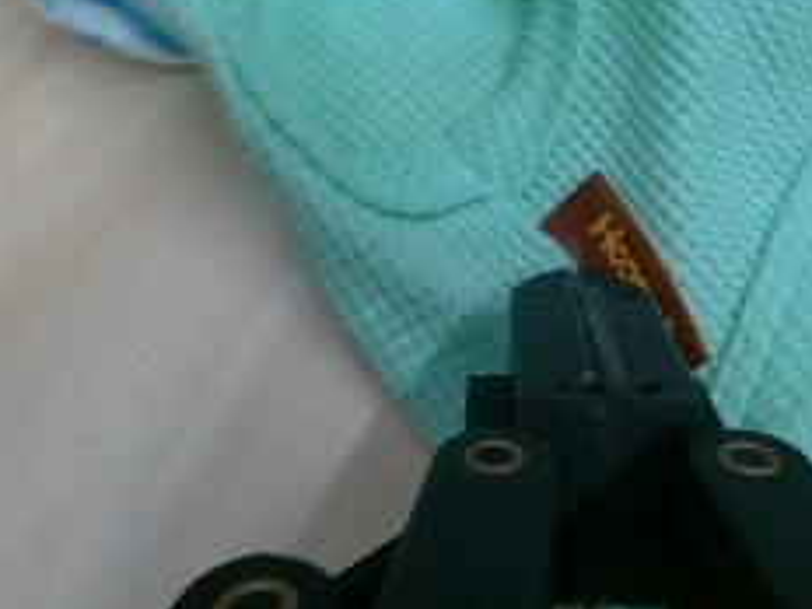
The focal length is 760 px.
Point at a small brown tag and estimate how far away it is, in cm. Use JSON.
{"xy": [593, 225], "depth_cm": 9.8}
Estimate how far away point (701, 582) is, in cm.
7.1
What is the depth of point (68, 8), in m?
0.126
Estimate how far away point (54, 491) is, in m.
0.105
